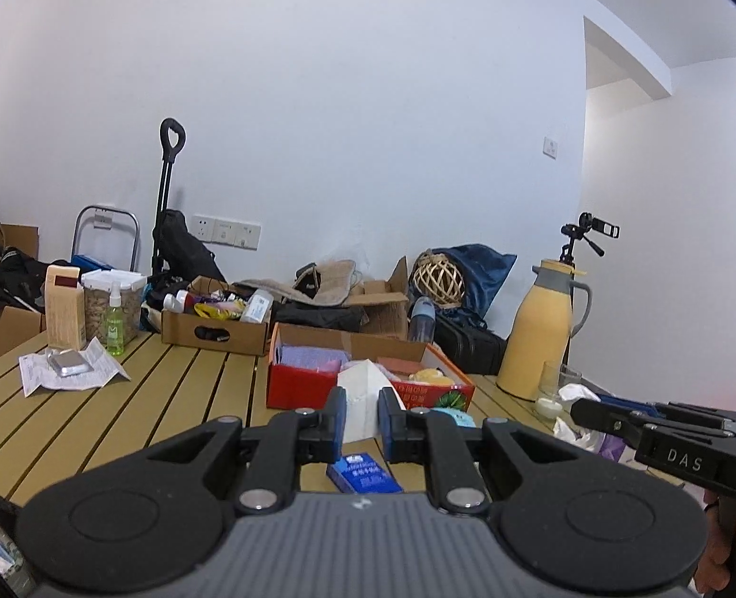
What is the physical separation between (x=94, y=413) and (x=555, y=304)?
2.773ft

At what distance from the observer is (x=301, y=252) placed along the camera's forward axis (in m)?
1.250

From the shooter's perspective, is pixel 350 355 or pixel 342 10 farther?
pixel 342 10

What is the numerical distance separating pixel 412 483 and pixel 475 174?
4.157ft

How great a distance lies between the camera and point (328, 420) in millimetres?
104

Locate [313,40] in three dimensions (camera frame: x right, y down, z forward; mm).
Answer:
(-205, -995, 1084)

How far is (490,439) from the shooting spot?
0.086 meters

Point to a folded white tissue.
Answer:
[361, 396]

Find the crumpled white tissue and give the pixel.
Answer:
[574, 396]

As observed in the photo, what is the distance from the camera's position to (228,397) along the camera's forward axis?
49.0 centimetres

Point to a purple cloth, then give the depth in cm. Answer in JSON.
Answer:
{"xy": [308, 358], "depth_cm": 64.6}

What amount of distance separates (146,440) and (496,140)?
153.7 cm

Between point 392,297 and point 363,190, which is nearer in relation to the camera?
point 392,297

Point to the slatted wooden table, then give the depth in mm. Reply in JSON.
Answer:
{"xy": [175, 396], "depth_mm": 451}

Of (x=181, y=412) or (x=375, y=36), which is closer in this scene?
(x=181, y=412)

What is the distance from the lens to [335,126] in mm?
1185

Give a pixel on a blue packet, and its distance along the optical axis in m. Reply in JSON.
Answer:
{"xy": [363, 474], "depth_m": 0.341}

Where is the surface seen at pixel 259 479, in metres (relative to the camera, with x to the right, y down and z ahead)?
(-0.022, 0.037, 0.064)

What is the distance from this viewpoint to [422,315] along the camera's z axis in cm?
97.7

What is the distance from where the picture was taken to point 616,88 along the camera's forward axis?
82.01 inches

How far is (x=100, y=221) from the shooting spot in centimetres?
103.2

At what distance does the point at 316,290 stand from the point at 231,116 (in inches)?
28.42
